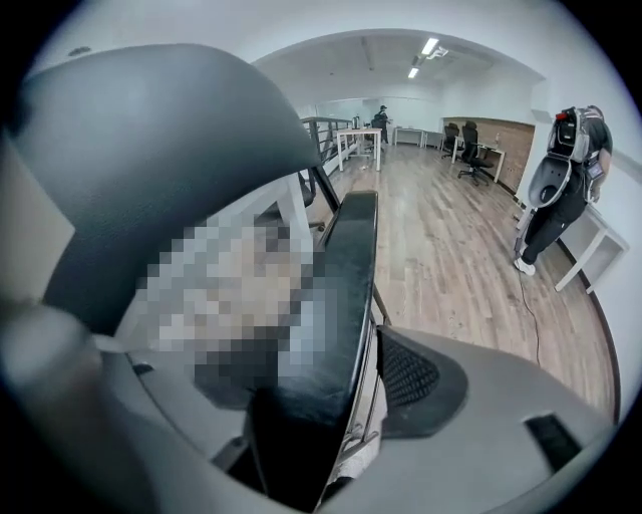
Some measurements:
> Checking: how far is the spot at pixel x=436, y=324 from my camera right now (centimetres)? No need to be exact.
66
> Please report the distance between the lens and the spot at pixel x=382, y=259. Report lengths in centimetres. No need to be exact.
105
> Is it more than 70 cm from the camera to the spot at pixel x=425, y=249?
Yes.
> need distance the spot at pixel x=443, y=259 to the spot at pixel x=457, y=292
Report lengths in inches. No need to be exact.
11
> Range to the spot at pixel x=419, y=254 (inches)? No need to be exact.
41
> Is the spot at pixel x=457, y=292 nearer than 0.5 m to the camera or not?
No.
